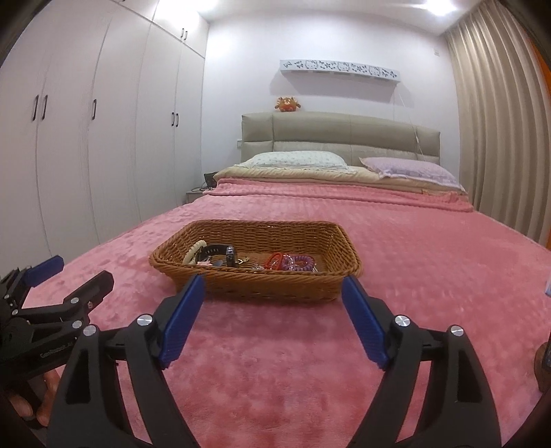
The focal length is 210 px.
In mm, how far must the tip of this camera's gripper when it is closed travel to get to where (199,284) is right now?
47

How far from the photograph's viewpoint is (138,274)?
1.020ft

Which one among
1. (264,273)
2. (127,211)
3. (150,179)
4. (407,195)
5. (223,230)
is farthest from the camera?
(150,179)

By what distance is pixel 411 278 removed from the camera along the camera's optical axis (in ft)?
1.00

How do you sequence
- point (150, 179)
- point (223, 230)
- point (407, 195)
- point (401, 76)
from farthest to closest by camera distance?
point (401, 76)
point (150, 179)
point (407, 195)
point (223, 230)

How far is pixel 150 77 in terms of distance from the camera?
3.600ft

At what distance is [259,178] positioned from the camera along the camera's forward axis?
4.049ft

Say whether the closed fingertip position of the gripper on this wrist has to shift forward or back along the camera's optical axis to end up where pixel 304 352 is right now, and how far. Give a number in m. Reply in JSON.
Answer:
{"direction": "forward", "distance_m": 0.059}

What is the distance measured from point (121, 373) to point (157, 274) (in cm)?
20.6

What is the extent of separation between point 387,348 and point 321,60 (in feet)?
7.18

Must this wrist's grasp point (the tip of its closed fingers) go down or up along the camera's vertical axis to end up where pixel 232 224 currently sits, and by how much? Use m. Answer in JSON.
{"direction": "up", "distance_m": 0.037}

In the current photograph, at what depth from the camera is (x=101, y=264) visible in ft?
1.08

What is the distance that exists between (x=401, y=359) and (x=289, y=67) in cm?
216.7

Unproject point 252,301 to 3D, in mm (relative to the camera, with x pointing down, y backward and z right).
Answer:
(103, -270, -29)

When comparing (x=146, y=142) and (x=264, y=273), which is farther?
(x=146, y=142)

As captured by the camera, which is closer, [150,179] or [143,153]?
[143,153]

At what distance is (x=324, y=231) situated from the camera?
1.277 feet

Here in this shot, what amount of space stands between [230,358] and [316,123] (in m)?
1.80

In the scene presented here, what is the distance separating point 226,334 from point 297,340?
7.8 centimetres

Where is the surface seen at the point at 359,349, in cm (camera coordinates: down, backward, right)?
(13.3, -18.3, 9.0)

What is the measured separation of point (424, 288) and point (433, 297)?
1.01 inches

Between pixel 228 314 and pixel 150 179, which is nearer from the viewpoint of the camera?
pixel 228 314

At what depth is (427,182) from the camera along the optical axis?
1.09 m

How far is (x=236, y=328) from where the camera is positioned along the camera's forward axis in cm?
22.1

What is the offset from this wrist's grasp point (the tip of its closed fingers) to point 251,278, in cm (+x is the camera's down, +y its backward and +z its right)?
(2.4, -10.0, -2.7)

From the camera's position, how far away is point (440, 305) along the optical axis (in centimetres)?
22.5

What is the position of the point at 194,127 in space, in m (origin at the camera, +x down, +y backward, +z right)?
(-0.953, -1.842, -0.793)
